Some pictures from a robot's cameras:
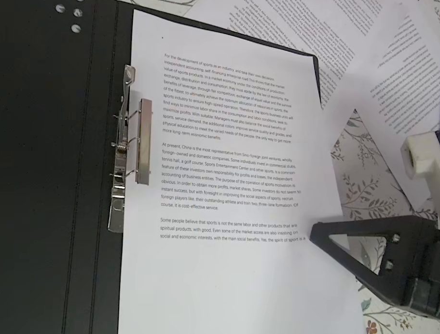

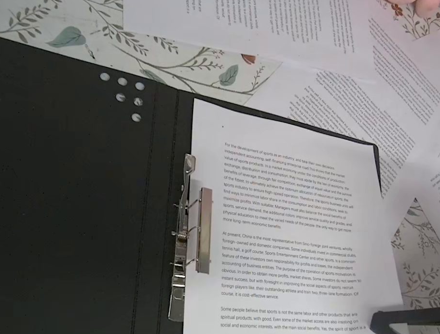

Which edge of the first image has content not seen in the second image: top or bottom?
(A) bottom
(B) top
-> A
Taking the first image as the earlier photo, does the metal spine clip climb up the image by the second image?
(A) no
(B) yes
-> A
